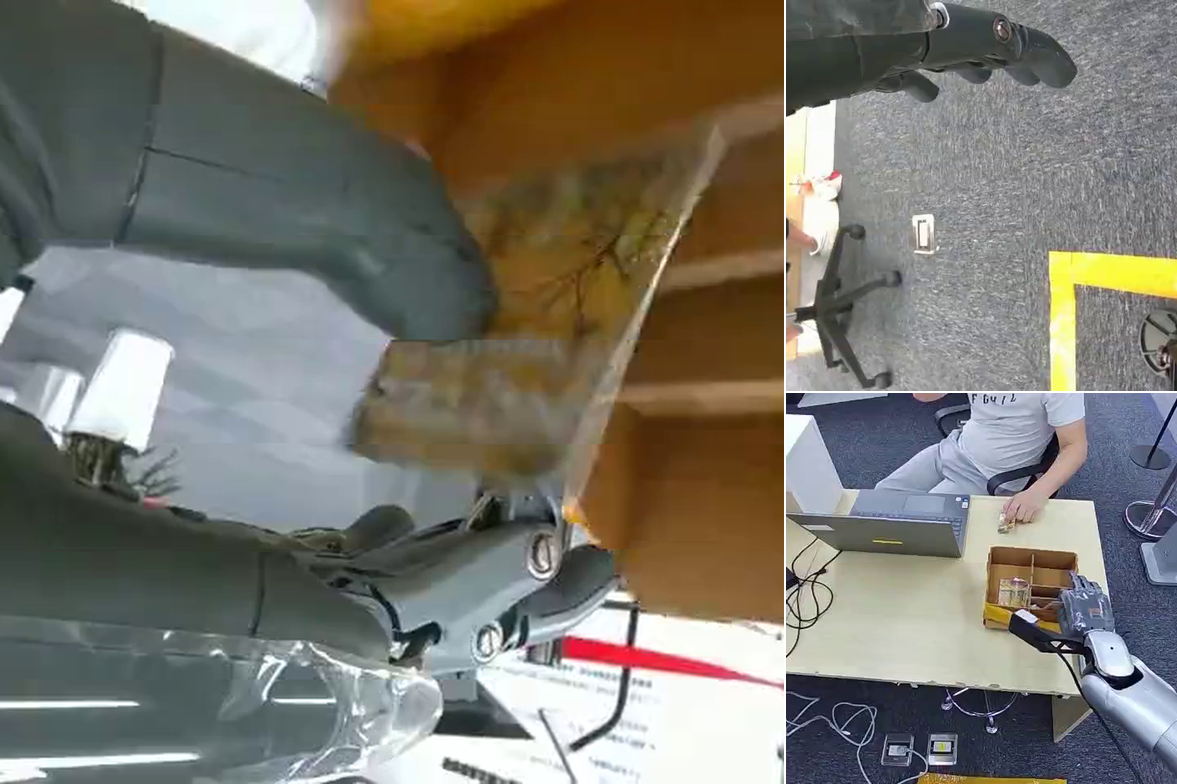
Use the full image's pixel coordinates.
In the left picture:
The camera is separated from pixel 767,540 by 8 inches.
Pixel 695,545 is at a depth of 8 inches.
In the comparison between pixel 757,603 and pixel 657,538, the closer to the camera is pixel 757,603.
Relative to the camera, pixel 752,596 sits at a depth of 7 inches.
The distance from the camera to pixel 746,535 is 8 inches.
